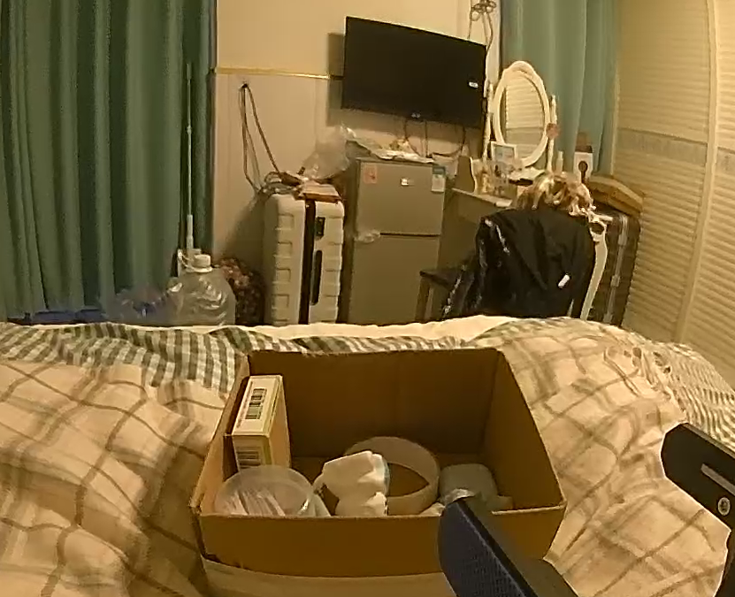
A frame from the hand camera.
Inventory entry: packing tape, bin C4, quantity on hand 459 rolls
### Could you check which is nearer to the camera, the plaid blanket seen at (57, 447) or the open cardboard box seen at (376, 539)?
The open cardboard box

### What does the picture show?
An open cardboard box holding a few small items sits on a bed with plaid bedding, in a bedroom with a wall-mounted TV, a small fridge, a suitcase and a mirror.

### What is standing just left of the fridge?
It is a light-coloured hard-shell suitcase.

### I'm trying to figure out if point (419, 596) or the barcode seen at (257, 403) is closer to the camera. Which?
Point (419, 596)

### Depth comparison between point (56, 9) and point (425, 85): which is farther?
Point (425, 85)

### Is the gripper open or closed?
Open

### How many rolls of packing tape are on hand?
459 rolls

